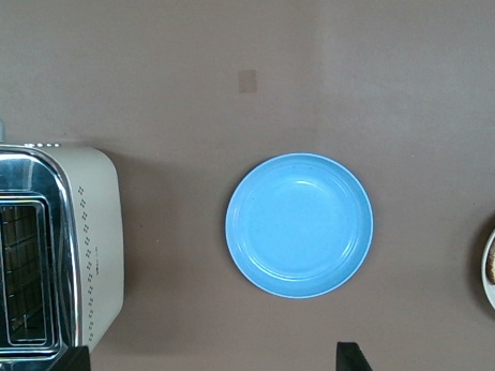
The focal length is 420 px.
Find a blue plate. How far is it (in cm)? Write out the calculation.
Location: (299, 212)
Opposite edges: (226, 225), (372, 225)
Span in the image = 372 - 226 = 146 px
Actual span ~ 19.8 cm
Depth = focal length * actual span / span in the image = 420 * 19.8 / 146 = 57.0 cm
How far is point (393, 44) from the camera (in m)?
0.55
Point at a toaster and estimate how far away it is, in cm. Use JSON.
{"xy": [42, 199], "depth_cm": 38.7}
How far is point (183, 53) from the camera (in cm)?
54.9
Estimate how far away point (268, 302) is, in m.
0.59
